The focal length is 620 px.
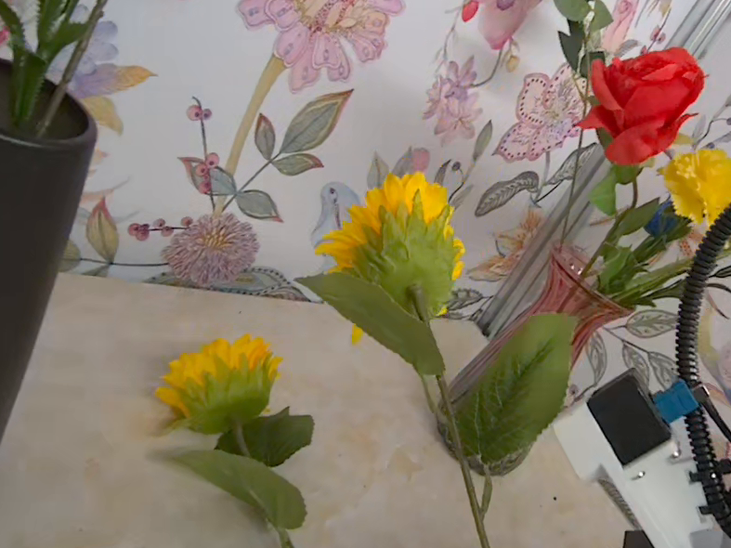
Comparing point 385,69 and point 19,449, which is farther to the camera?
point 385,69

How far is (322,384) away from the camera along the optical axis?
609 millimetres

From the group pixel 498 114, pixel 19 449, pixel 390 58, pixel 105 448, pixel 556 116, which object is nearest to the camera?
pixel 19 449

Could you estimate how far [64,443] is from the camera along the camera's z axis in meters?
0.435

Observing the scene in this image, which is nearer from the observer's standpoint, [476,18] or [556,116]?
[476,18]

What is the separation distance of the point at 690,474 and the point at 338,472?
1.044 ft

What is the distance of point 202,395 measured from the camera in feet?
1.530

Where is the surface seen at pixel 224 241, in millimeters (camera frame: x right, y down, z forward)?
(-131, -32, 641)

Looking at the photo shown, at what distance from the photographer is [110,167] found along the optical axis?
1.782 feet

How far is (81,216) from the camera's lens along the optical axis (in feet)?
1.840

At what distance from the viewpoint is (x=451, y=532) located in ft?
1.766

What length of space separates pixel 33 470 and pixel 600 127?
0.419 m

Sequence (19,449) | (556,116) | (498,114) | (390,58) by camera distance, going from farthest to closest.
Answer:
(556,116) > (498,114) > (390,58) > (19,449)

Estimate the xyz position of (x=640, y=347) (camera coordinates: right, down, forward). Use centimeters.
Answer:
(36.9, 9.1, 78.7)

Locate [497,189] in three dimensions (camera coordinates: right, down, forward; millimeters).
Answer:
(176, -104, 790)

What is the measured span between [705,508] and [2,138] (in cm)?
32.3

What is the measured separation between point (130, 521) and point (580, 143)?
0.666 metres

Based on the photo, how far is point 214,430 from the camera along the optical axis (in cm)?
48.6

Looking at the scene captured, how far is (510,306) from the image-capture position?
0.924 meters

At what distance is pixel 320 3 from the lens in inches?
20.94

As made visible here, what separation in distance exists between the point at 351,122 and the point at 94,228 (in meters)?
0.243

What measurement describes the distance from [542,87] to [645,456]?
54.0 cm
